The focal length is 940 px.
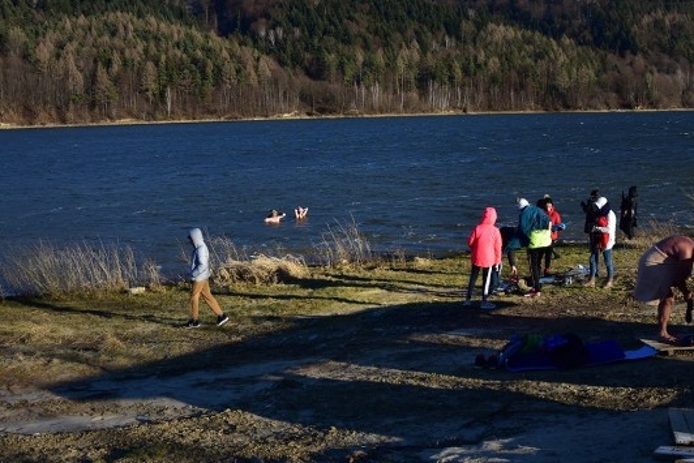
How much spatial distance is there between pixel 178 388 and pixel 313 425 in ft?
8.75

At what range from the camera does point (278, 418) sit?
8609 mm

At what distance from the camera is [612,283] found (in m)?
14.9

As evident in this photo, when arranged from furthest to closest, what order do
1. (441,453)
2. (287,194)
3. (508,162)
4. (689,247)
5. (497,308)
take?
(508,162) > (287,194) > (497,308) > (689,247) > (441,453)

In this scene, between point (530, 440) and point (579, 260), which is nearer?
point (530, 440)

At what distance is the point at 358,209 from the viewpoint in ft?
116

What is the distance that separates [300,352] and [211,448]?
4227 mm

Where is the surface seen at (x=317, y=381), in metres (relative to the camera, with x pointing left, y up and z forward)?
(0.30, -1.58, 9.97)

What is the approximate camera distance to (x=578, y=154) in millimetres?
62987

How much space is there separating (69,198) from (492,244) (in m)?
34.8

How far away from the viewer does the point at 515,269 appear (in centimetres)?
1665

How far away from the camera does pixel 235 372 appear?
434 inches

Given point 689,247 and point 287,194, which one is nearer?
point 689,247

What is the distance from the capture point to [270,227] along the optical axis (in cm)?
3138

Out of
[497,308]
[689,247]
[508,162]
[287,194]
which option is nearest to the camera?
[689,247]

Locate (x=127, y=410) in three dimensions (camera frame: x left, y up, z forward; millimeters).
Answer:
(2183, -1780, 9585)

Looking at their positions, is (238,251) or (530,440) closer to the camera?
(530,440)

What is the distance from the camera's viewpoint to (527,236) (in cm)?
1438

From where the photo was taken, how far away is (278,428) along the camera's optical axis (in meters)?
8.26

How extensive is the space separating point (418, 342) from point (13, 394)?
4.68m

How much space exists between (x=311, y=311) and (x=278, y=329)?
4.49 ft

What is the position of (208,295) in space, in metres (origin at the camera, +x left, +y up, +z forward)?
(2.05, -0.94, 14.11)

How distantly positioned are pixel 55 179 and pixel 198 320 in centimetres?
4396
